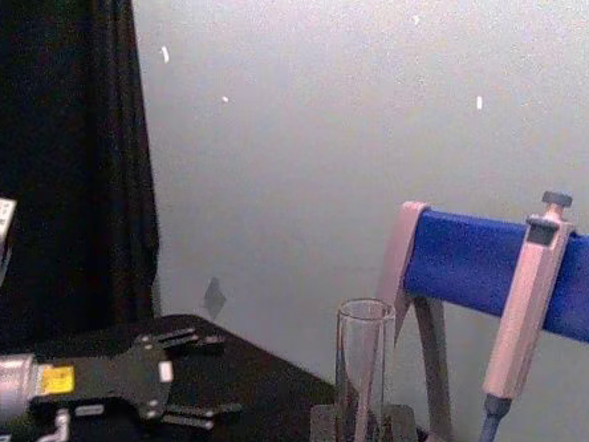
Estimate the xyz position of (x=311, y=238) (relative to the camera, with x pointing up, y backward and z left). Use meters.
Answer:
(-0.024, -0.700, -0.023)

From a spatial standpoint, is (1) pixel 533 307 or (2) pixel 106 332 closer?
(1) pixel 533 307

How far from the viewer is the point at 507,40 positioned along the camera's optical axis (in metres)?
0.466

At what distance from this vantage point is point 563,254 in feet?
1.085

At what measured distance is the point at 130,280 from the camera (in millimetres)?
1021

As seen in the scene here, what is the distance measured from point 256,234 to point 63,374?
42.2 cm

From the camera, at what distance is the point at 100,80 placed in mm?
992

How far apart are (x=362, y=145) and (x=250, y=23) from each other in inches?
10.76

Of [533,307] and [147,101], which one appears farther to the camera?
[147,101]

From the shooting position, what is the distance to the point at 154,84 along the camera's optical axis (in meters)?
0.979

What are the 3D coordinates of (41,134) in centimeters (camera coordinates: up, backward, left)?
(14.8, -94.9, 43.5)

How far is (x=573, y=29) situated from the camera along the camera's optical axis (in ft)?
1.378

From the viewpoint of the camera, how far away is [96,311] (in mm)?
1040

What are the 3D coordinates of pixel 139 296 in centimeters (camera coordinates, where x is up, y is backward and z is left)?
(-14.8, -103.5, 29.9)

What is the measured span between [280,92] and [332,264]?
24.3cm

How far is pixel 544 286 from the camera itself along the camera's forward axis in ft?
1.043

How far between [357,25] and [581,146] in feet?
0.961

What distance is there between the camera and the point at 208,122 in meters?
0.857

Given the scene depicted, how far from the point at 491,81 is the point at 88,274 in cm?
82.5

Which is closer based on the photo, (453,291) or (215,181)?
(453,291)

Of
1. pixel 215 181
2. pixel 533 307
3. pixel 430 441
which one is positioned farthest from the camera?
pixel 215 181

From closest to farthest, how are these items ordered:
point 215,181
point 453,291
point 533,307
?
1. point 533,307
2. point 453,291
3. point 215,181

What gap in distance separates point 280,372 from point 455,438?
26.3 cm
